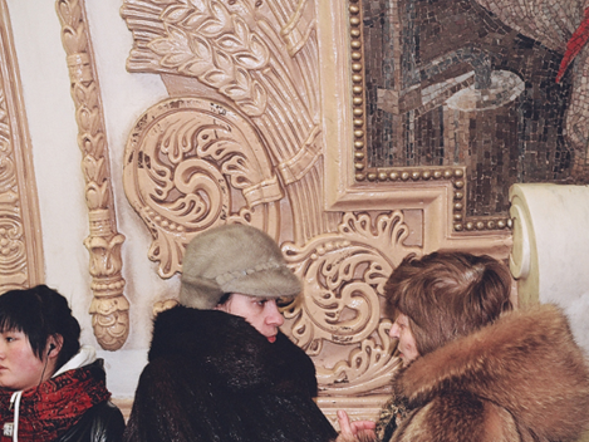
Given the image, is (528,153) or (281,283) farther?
(528,153)

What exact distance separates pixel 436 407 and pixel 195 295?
2.15ft

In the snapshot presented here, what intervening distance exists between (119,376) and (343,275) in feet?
3.02

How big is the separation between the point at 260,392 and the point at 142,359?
3.60 feet

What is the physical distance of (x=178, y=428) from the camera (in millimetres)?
1661

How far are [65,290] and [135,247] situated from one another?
0.31 metres

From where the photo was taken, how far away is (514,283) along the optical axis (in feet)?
8.48

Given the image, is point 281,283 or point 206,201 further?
point 206,201

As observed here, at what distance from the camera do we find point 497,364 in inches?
57.3

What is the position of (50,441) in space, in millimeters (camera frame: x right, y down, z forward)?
(-622, 562, 1892)

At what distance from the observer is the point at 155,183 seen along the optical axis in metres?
2.62

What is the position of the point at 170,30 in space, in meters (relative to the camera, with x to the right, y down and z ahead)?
(-0.44, -0.67, 2.54)

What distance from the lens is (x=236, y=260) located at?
5.92ft

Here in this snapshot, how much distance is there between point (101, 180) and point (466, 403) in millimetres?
1662

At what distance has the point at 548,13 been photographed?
2.44 m

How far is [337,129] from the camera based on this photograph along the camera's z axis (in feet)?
8.41

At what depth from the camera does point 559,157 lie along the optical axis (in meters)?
2.50

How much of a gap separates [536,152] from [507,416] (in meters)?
1.30

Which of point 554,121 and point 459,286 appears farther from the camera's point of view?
point 554,121

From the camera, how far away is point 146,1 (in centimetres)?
254

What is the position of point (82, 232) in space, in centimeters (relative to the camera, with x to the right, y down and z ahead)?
(-79, 4, 273)
